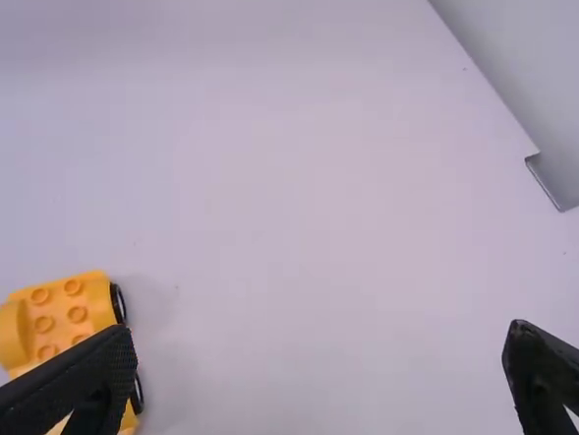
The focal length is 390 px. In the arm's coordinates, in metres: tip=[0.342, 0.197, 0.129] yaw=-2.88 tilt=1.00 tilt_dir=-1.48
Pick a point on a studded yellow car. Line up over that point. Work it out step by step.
Studded yellow car: pixel (74, 322)
Where the gripper would land: (251, 393)
Gap right in the image ≈ -0.100 m
Gap up in the image ≈ 0.031 m
Image right, in the arm's axes = (cos(yaw), sin(yaw)) = (cos(-2.88), sin(-2.88)) = (-0.966, -0.259)
Image up, in the arm's axes = (-sin(yaw), cos(yaw)) = (0.259, -0.966)
Move = gap right × image right + gap up × image up = -0.100 × (-0.966, -0.259) + 0.031 × (0.259, -0.966) = (0.105, -0.004) m
Target = tip + move = (0.342, 0.197) + (0.105, -0.004) = (0.447, 0.193) m
Length of the move = √(0.105² + (-0.004)²) = 0.105 m
Lined up before the move (within 0.02 m)? 0.105 ≥ 0.02, so no
